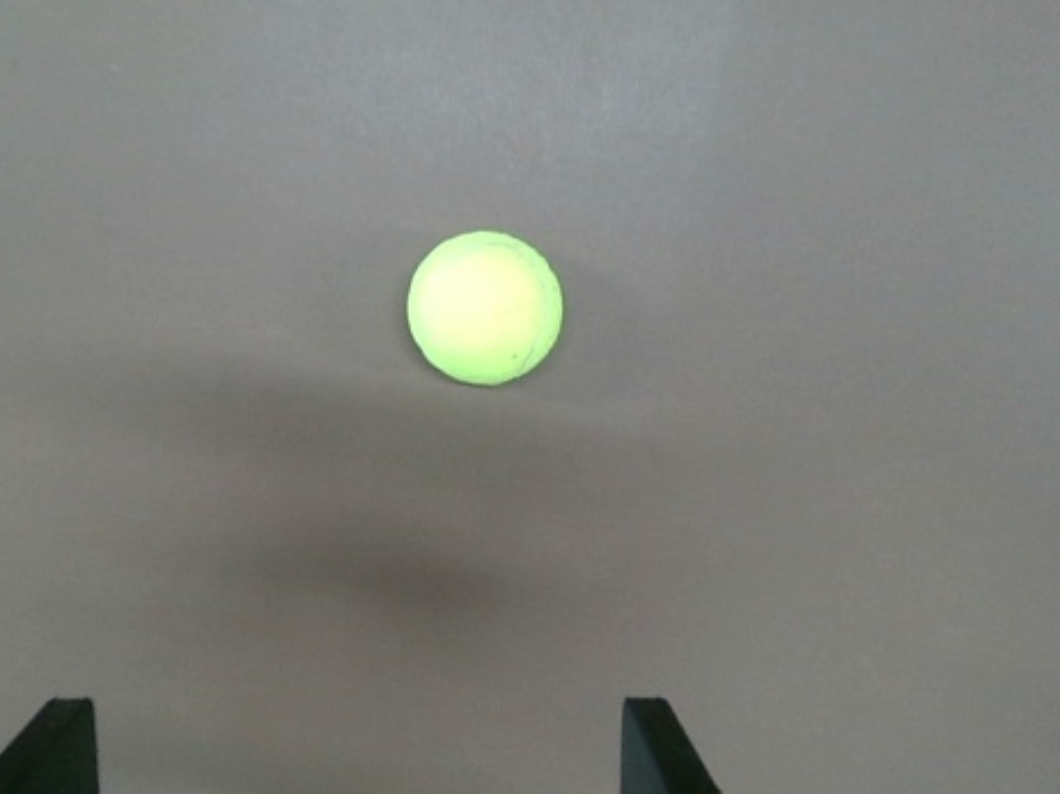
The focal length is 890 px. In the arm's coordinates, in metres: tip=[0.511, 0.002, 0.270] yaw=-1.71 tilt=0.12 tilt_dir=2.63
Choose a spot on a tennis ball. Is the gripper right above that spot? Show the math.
Tennis ball: at (485, 304)
Going straight down, the gripper lands at: (420, 396)
Gap right in the picture ≈ 0.030 m
Gap up in the picture ≈ 0.049 m
Picture right, in the arm's axes = (cos(yaw), sin(yaw)) = (cos(-1.71), sin(-1.71)) = (-0.139, -0.990)
Picture up, in the arm's axes = (-sin(yaw), cos(yaw)) = (0.990, -0.139)
Move = gap right × picture right + gap up × picture up = 0.030 × (-0.139, -0.990) + 0.049 × (0.990, -0.139) = (0.044, -0.037) m
Goal = tip + move = (0.511, 0.002) + (0.044, -0.037) = (0.555, -0.035) m
Length of the move = √(0.044² + (-0.037)²) = 0.057 m
Lined up (within 0.02 m)? 0.057 ≥ 0.02, so no
